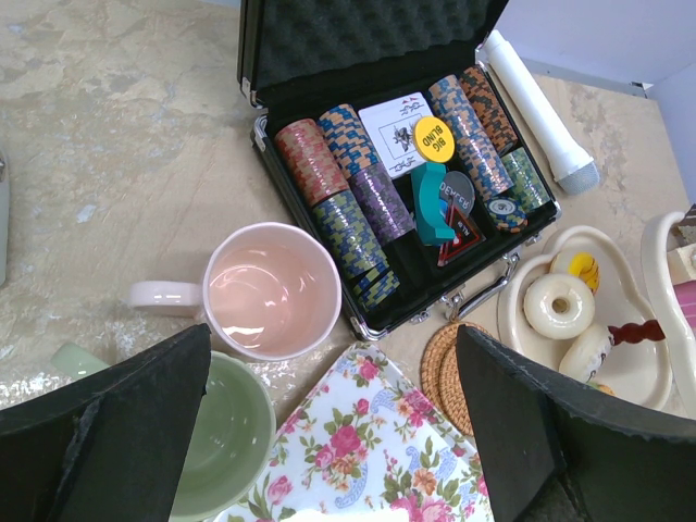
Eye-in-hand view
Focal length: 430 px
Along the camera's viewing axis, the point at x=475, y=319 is 0.44 metres out.
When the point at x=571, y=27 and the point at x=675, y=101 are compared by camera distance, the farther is the point at x=675, y=101.
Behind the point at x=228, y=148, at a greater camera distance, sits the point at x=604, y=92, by 0.30 metres.
